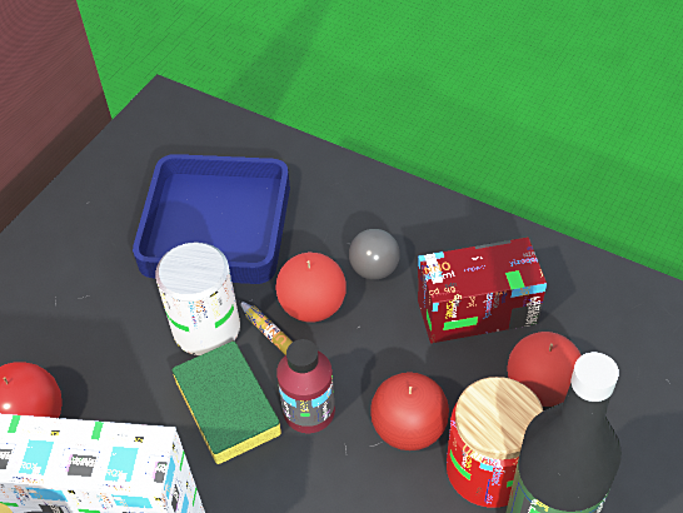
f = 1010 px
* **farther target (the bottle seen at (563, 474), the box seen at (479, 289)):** box
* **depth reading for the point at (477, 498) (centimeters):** 94.5
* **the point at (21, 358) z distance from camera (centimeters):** 108.3
